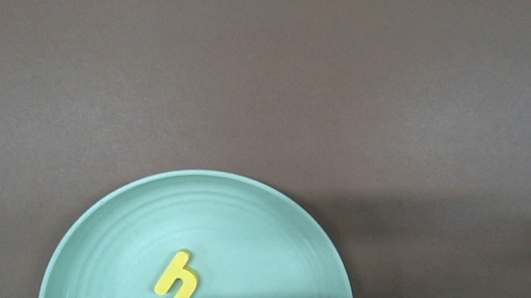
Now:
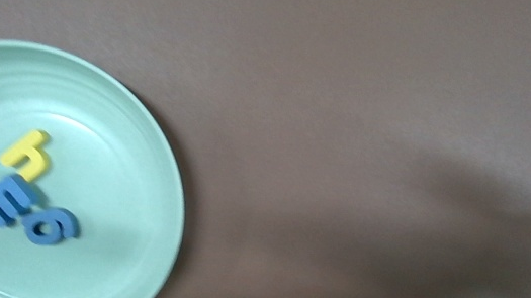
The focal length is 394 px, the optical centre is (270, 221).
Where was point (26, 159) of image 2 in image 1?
[178, 281]
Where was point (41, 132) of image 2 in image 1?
[185, 251]
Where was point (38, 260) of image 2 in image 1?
out of view
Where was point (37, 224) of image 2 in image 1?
out of view
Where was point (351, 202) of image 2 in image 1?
[496, 214]
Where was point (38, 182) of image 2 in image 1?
out of view
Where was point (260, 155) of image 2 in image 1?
[393, 199]
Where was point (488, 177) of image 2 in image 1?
out of view
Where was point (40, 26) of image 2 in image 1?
[154, 152]
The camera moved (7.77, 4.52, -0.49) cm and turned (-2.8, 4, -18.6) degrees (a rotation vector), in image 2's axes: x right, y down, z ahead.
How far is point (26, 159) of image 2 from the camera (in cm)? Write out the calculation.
Same point in image 1: (178, 281)
Lens distortion: small
With the camera's turn undone = (178, 281) rotated by (2.8, -4, 18.6) degrees = (138, 225)
Parallax in x = 138 − 26 = 112 px
Pixels from centre = 138 − 270 = -132 px
Depth = (focal length × move right − pixels from centre × move ahead) ÷ parallax = (394 × 7.77 − (-132) × (-0.49)) ÷ 112 = (3061.38 − 64.68) ÷ 112 = 2996.7 ÷ 112 = 26.8 cm
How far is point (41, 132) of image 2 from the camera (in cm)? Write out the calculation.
Same point in image 1: (185, 251)
Lens distortion: small
With the camera's turn undone = (185, 251) rotated by (2.8, -4, 18.6) degrees = (154, 199)
Parallax in x = 154 − 41 = 113 px
Pixels from centre = 154 − 270 = -116 px
Depth = (focal length × move right − pixels from centre × move ahead) ÷ parallax = (394 × 7.77 − (-116) × (-0.49)) ÷ 113 = (3061.38 − 56.84) ÷ 113 = 3004.54 ÷ 113 = 26.6 cm
